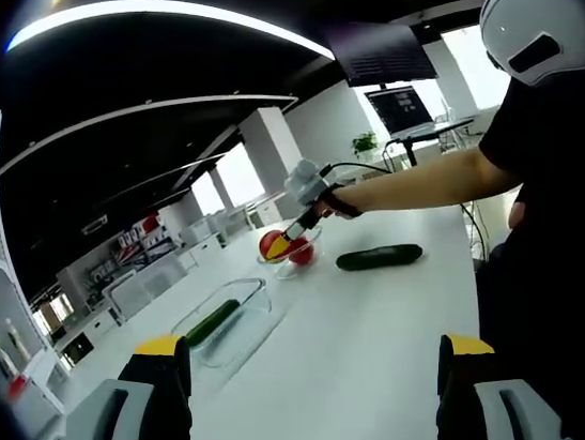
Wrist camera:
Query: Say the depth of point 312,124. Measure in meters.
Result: About 5.04 m.
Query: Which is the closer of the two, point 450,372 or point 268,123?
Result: Point 450,372.
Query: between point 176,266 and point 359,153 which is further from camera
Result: Point 359,153.
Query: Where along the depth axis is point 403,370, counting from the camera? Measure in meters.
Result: About 0.16 m.
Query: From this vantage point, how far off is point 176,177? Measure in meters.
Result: About 5.86 m.
